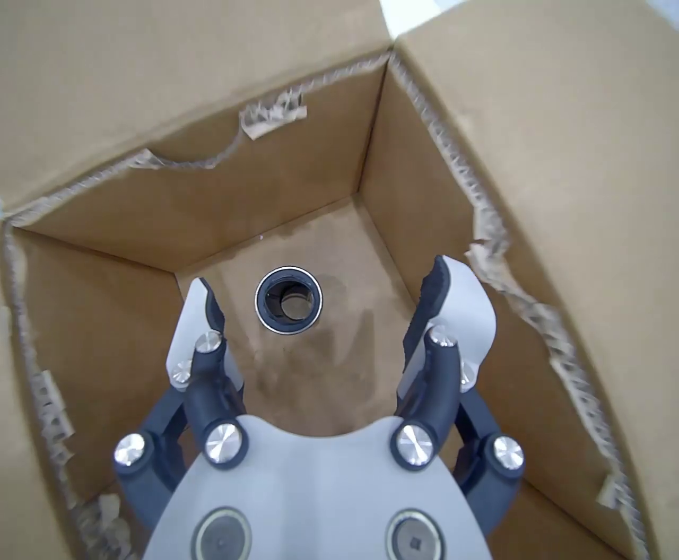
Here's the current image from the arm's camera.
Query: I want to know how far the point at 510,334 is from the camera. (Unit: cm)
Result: approximately 13.0cm
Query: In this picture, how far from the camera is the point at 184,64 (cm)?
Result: approximately 11.5cm
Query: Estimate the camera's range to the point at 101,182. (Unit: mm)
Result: approximately 126mm
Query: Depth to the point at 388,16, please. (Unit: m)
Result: approximately 0.123m
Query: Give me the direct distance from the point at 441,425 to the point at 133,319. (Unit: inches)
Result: approximately 8.3in
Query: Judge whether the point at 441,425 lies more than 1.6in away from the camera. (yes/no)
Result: yes
